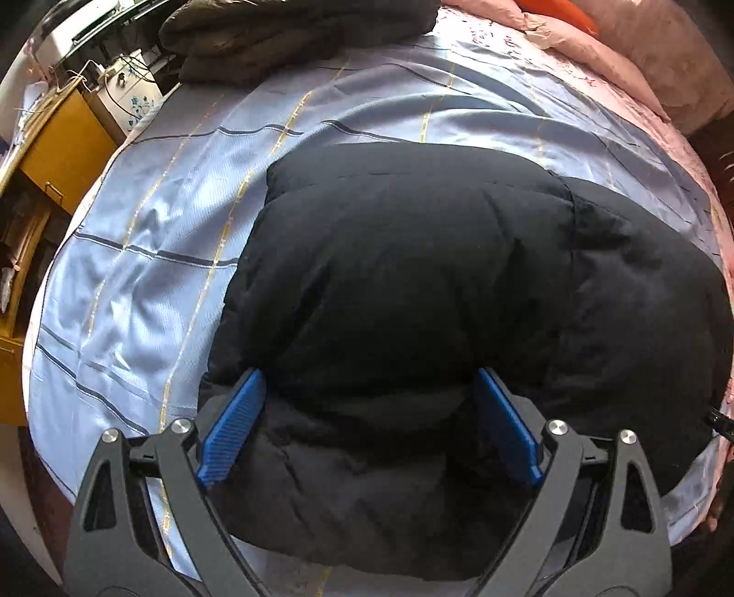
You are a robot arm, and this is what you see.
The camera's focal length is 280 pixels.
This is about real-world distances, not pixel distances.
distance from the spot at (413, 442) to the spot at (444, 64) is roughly 46 centimeters
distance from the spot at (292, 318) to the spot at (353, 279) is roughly 3 centimeters
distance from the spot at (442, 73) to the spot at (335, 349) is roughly 40 centimeters
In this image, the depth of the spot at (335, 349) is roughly 10 centimeters.
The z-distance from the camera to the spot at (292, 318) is 10 centimeters.
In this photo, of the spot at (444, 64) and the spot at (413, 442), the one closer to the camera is the spot at (413, 442).
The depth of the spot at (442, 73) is 30 centimeters.
